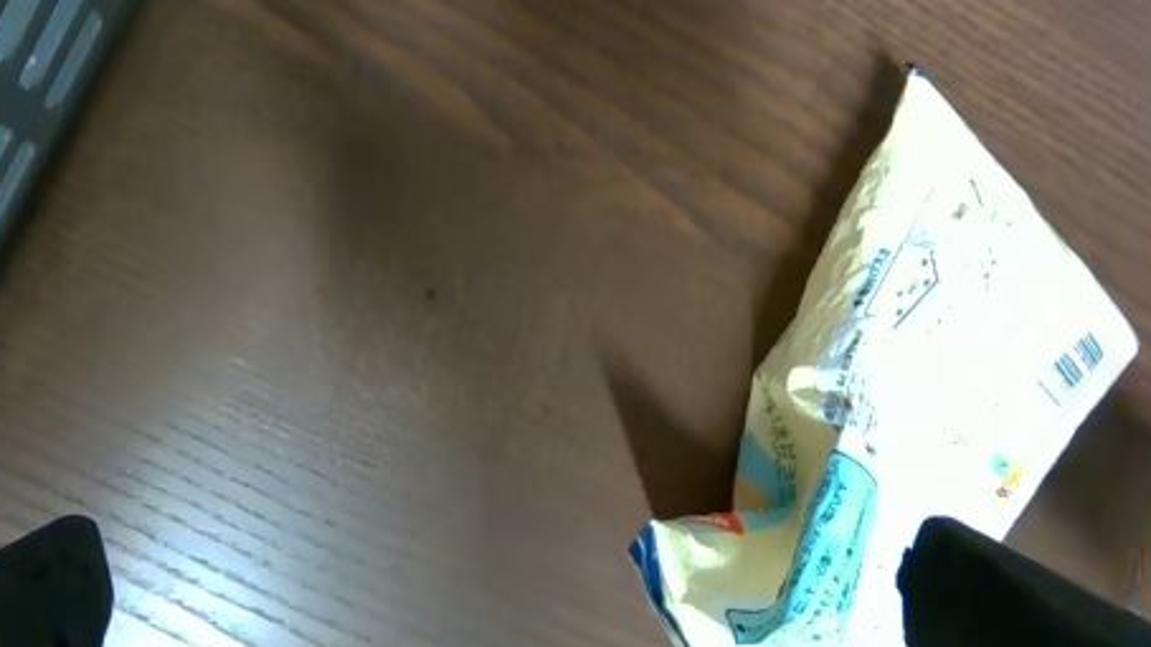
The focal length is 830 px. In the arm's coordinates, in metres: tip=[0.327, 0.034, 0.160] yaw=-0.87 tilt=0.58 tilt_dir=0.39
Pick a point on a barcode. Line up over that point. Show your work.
Barcode: at (1076, 364)
Going straight down, the gripper lands at: (388, 428)
Gap right in the picture ≈ 0.218 m
Gap up in the picture ≈ 0.021 m
Picture right, in the arm's axes = (cos(yaw), sin(yaw)) = (cos(-0.87), sin(-0.87)) = (0.645, -0.764)
Picture up, in the arm's axes = (-sin(yaw), cos(yaw)) = (0.764, 0.645)
Move = gap right · picture right + gap up · picture up = 0.218 · (0.645, -0.764) + 0.021 · (0.764, 0.645) = (0.157, -0.153) m
Target = tip + move = (0.327, 0.034) + (0.157, -0.153) = (0.484, -0.119) m
Length of the move = √(0.157² + (-0.153)²) = 0.219 m
Lined up to begin with (within 0.02 m)? 0.219 ≥ 0.02, so no
